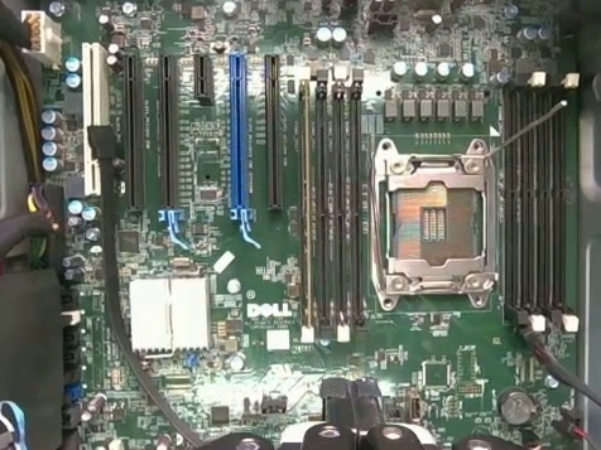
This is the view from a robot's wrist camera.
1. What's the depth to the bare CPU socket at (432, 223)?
29.8 cm.
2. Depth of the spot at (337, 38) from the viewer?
29.1 cm.
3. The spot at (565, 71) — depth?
30.0 cm.
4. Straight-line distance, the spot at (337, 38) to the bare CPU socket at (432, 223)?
12.4 cm.
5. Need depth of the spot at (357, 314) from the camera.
29.8 cm.
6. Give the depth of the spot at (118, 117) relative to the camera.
29.9 cm.
